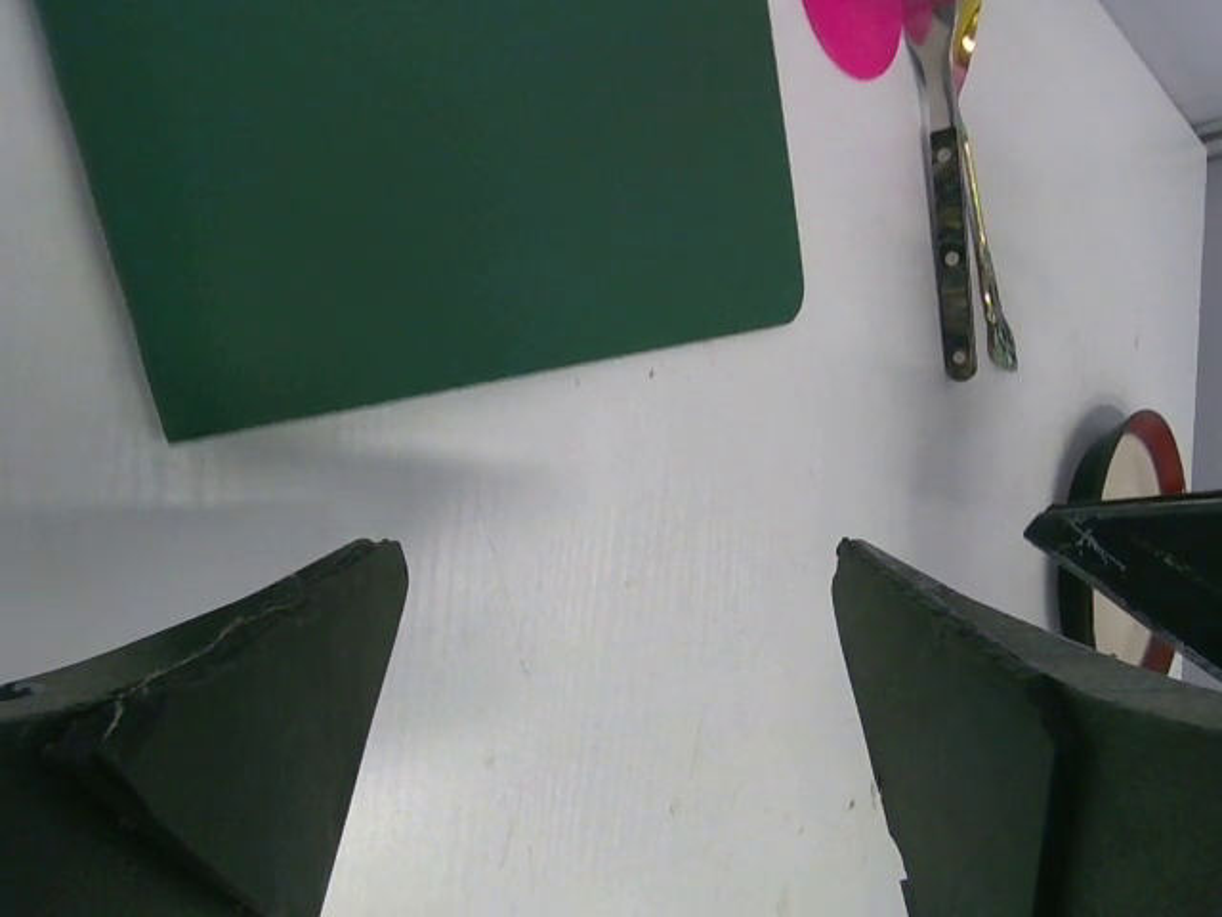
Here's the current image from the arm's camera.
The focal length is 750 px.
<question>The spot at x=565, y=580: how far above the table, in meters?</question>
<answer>roughly 0.000 meters</answer>
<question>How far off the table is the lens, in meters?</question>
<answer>roughly 0.177 meters</answer>
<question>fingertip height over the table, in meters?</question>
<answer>roughly 0.062 meters</answer>
